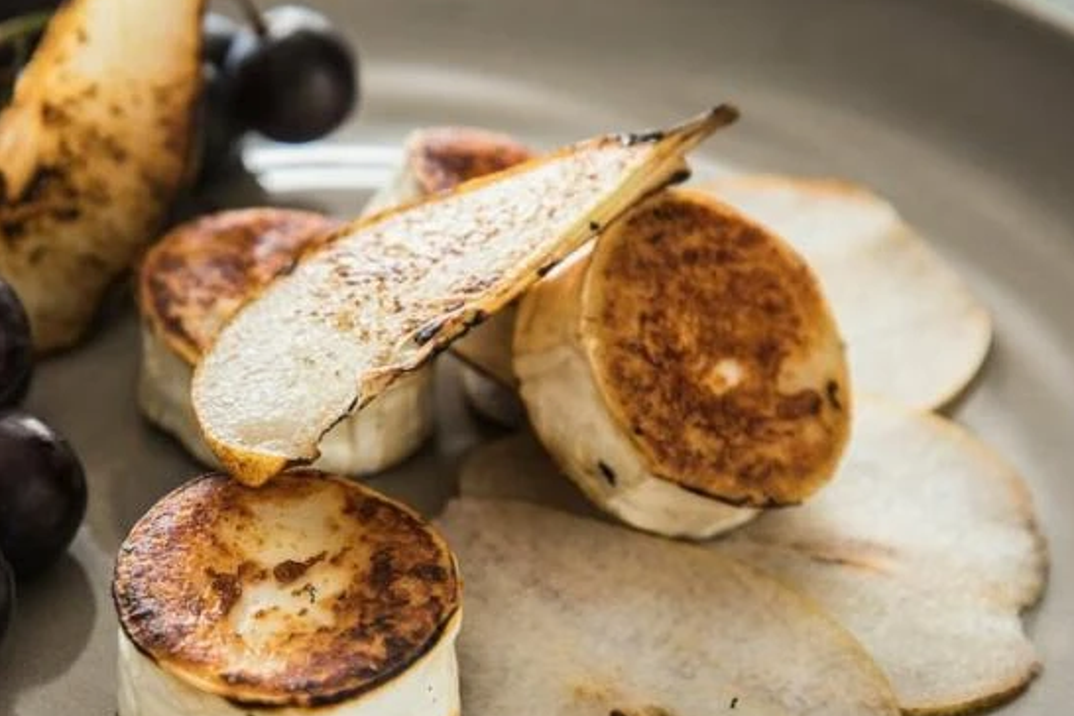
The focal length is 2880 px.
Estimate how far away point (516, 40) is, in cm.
48.9
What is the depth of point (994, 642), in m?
0.366
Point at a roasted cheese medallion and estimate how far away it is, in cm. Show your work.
Location: (687, 368)
Edge pixels: (581, 258), (801, 498)
Size in the image = sqrt((801 - 581)**2 + (498 - 258)**2) = 326 px
Real size ~ 4.3 cm
Depth = focal length * real size / size in the image = 2880 * 4.3 / 326 = 38.0 cm
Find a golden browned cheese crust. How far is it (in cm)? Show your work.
Location: (286, 589)
Edge pixels: (117, 585), (459, 593)
Size in the image = sqrt((459 - 117)**2 + (593 - 585)**2) = 342 px
Real size ~ 4.1 cm
Depth = focal length * real size / size in the image = 2880 * 4.1 / 342 = 34.5 cm
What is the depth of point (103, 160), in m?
0.417
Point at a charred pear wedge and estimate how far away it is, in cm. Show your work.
Location: (412, 292)
Edge pixels: (203, 425), (726, 107)
Size in the image = sqrt((726 - 203)**2 + (425 - 107)**2) = 612 px
Real size ~ 7.8 cm
Depth = focal length * real size / size in the image = 2880 * 7.8 / 612 = 36.7 cm
